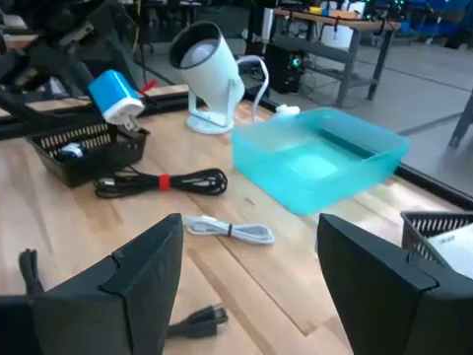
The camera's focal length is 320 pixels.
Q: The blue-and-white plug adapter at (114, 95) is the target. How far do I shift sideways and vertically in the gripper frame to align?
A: left: 109 mm / up: 24 mm
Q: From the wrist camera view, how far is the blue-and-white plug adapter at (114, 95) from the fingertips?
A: 225 mm
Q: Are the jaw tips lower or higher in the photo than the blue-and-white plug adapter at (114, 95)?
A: lower
